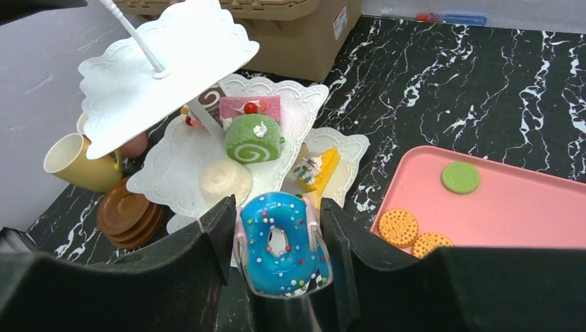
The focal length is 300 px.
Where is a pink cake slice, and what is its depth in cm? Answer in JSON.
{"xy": [231, 103], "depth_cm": 32.7}
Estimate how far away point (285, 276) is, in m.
0.195
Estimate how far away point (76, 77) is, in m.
0.618
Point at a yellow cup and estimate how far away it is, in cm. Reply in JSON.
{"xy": [94, 174], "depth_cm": 52.7}
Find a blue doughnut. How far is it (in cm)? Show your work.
Pixel: (281, 272)
Opposite edges: (248, 248), (308, 237)
Apparent size = √((308 − 248)² + (248 − 237)²) = 61 px
Physical size ≈ 4.0 cm
Distance = focal length × physical size ÷ apparent size = 300 × 4.0 ÷ 61 = 19.7 cm
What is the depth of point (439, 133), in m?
0.433
